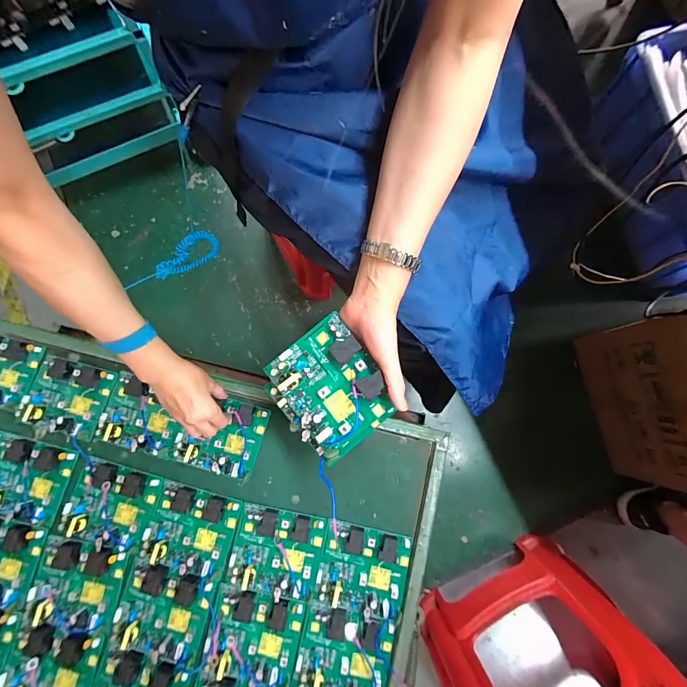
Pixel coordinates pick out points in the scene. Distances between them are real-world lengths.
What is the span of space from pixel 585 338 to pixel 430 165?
80.0 cm

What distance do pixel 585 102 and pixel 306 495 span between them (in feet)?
4.051

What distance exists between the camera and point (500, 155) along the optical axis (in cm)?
41.3

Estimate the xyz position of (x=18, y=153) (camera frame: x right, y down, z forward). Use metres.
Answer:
(-0.244, -0.143, 0.254)

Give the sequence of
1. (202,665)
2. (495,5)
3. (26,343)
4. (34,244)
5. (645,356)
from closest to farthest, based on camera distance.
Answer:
(495,5) < (34,244) < (202,665) < (26,343) < (645,356)

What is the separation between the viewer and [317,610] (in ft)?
1.630

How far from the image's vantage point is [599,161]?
3.029ft

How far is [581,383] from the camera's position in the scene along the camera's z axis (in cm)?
89.5

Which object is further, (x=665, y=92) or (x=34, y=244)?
(x=665, y=92)

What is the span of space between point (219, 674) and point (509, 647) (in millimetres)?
708

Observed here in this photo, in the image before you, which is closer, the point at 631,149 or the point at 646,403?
the point at 646,403

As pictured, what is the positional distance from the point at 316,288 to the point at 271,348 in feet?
0.659

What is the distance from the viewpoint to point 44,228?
29.9 centimetres

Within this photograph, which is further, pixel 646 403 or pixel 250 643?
pixel 646 403

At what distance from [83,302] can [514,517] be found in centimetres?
94.2

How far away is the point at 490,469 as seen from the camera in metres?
0.846

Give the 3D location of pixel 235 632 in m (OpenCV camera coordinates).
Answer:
(-0.158, 0.424, 0.497)

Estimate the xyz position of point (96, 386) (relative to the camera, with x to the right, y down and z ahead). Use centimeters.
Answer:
(-41.5, 7.2, 56.8)

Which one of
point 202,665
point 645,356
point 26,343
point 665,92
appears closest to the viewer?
point 202,665

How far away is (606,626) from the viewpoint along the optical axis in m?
0.560

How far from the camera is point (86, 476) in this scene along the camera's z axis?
536 millimetres

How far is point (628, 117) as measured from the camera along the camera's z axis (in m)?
0.866

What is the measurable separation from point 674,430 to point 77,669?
1069 mm
